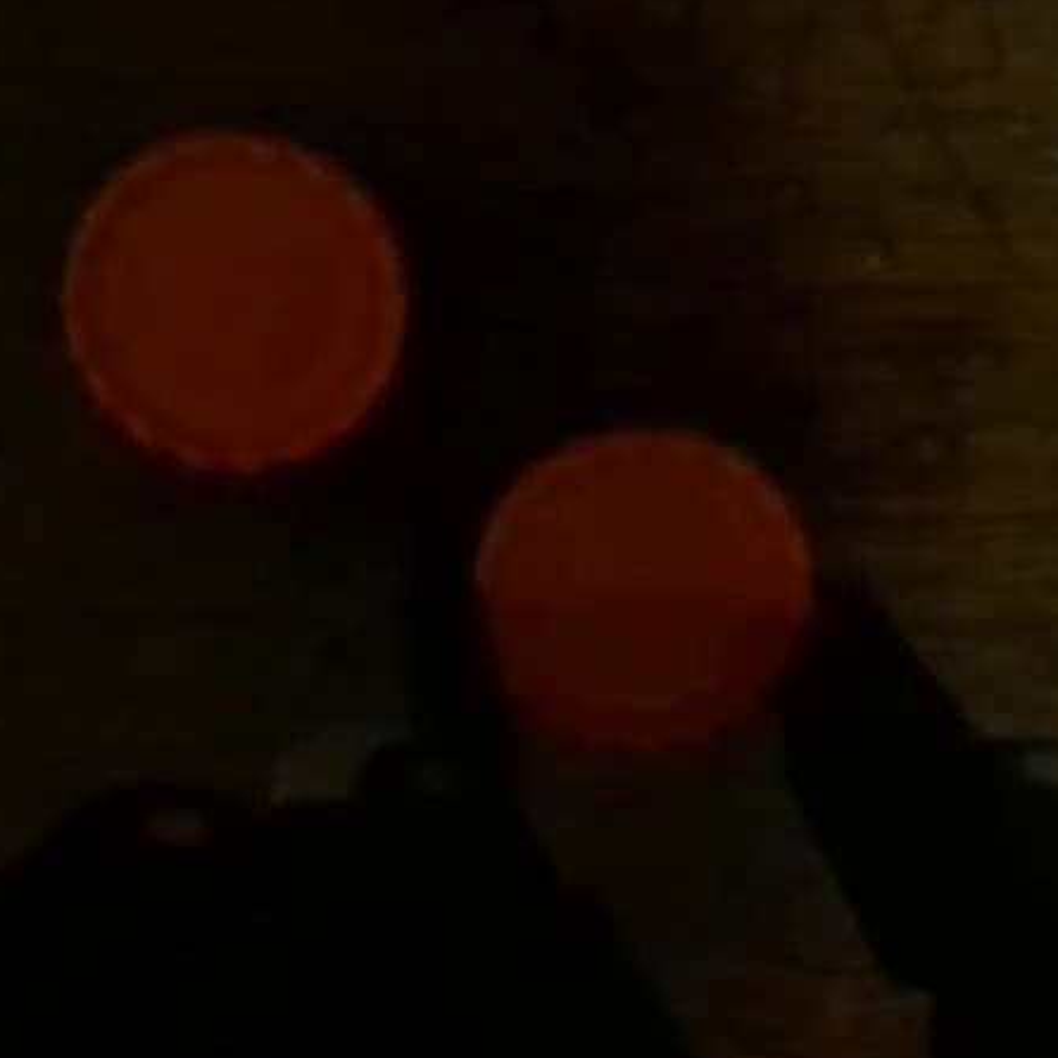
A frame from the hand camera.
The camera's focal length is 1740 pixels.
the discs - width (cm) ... 3
